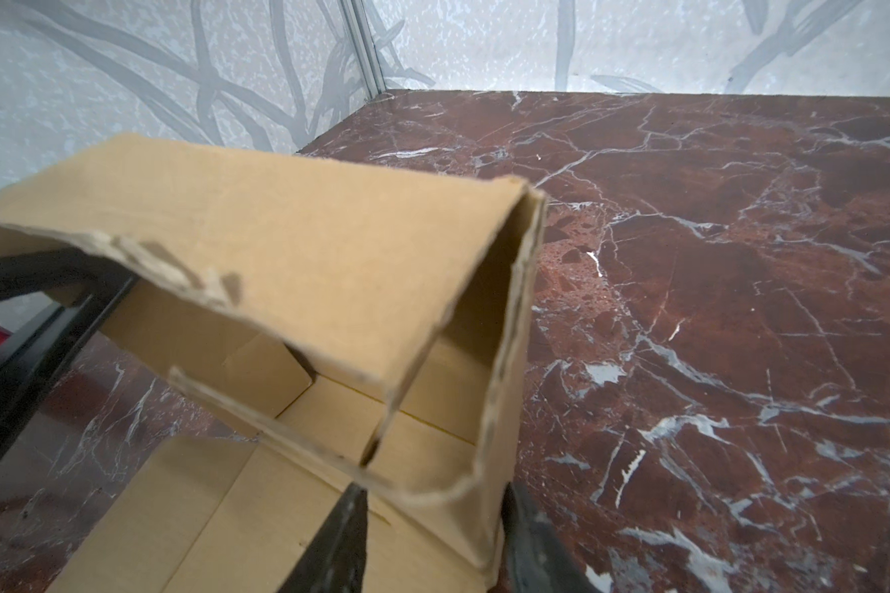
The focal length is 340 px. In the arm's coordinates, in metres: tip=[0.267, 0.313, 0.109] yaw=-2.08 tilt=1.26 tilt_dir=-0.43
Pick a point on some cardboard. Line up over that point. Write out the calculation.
Cardboard: pixel (367, 266)
Going straight down, the gripper lands at: (426, 497)
Gap right in the image ≈ 0.005 m (as if seen from straight overhead; perspective puts the point's pixel left of the landing spot)
Gap up in the image ≈ 0.019 m
Image right, in the arm's axes = (cos(yaw), sin(yaw)) = (cos(-2.08), sin(-2.08)) = (-0.487, -0.873)
Image up, in the arm's axes = (-sin(yaw), cos(yaw)) = (0.873, -0.487)
Move = gap right × image right + gap up × image up = 0.005 × (-0.487, -0.873) + 0.019 × (0.873, -0.487) = (0.014, -0.014) m
Goal = tip + move = (0.267, 0.313) + (0.014, -0.014) = (0.281, 0.299) m
Length of the move = √(0.014² + (-0.014)²) = 0.01980 m
Lined up already (within 0.02 m)? 0.01980 < 0.02, so yes
